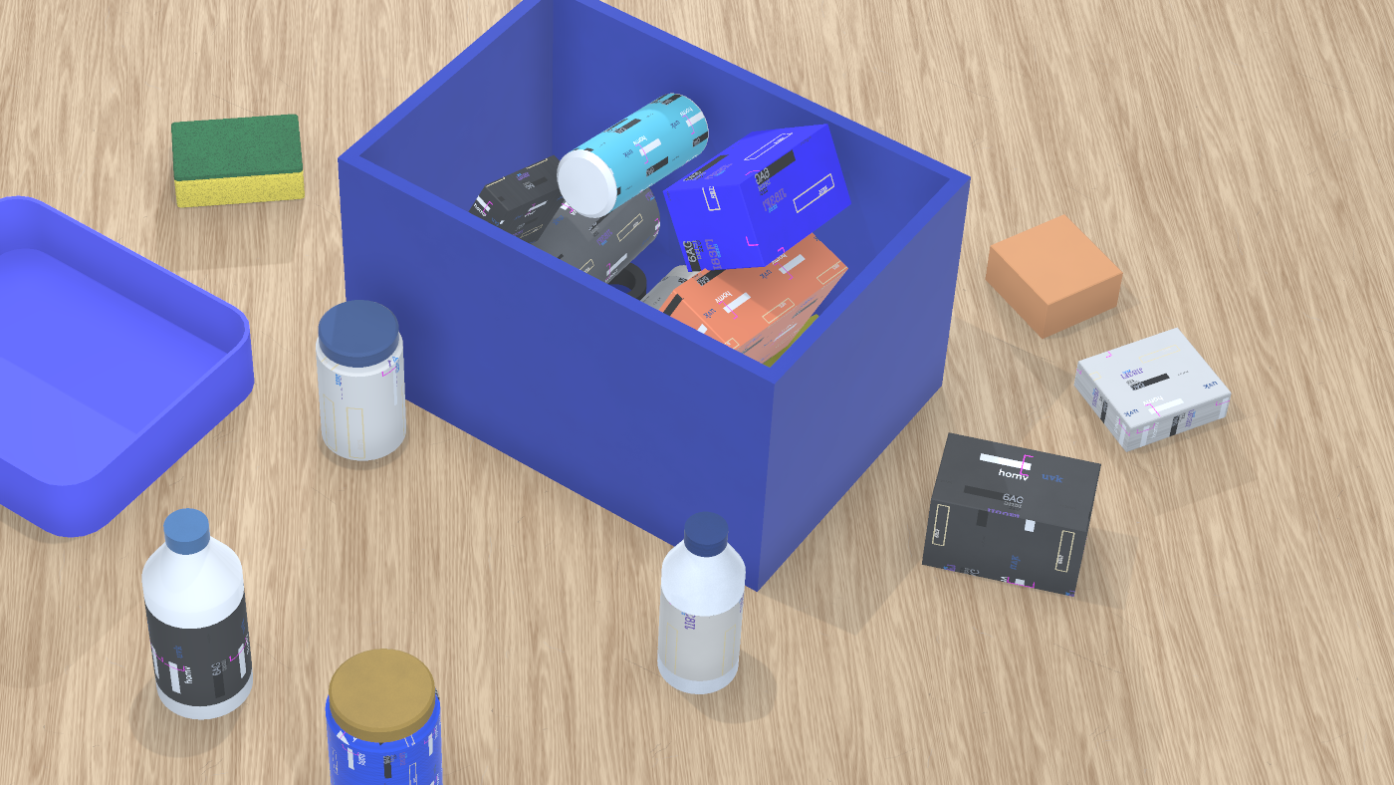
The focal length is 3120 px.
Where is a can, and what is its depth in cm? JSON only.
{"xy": [632, 155], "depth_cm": 229.7}
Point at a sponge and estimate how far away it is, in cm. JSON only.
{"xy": [237, 160], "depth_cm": 252.6}
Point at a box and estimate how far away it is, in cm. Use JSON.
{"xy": [1011, 514], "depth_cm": 224.5}
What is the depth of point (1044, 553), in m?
2.26
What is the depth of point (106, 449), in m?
2.35
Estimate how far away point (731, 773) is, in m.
2.17
